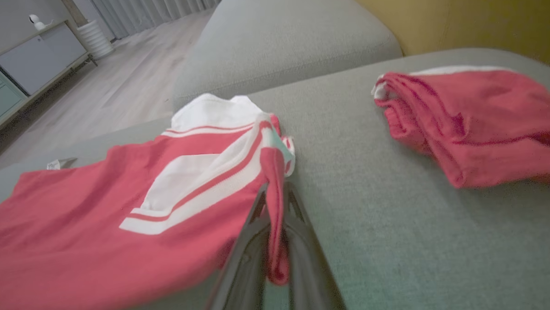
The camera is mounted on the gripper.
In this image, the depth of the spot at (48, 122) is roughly 1.699 m.
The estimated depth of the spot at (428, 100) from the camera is 0.174 m.
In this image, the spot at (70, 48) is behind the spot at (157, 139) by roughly 1.971 m.
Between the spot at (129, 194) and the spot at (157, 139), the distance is 0.080 m.
